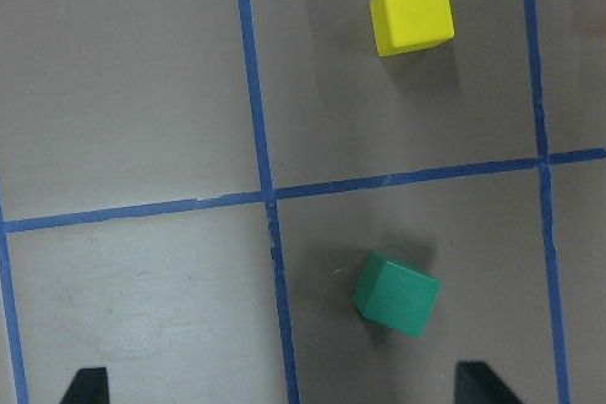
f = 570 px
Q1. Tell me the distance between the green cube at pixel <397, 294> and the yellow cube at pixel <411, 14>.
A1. around 0.221 metres

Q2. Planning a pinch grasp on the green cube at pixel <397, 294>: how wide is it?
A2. around 0.064 metres

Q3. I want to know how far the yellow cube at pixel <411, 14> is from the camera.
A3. around 0.443 metres

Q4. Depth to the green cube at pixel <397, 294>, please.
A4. around 0.451 metres

